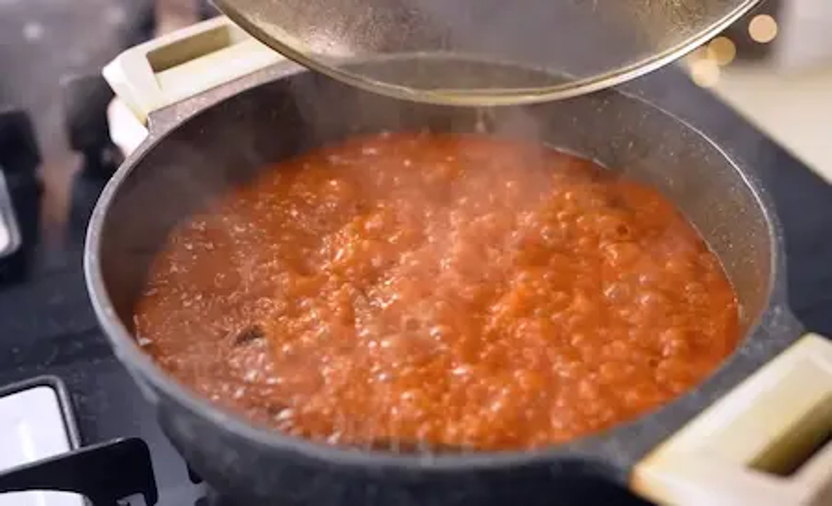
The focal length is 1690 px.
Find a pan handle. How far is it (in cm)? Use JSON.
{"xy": [185, 65], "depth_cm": 79.2}
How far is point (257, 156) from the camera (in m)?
0.808
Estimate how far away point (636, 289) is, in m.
0.735
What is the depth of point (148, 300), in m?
0.740
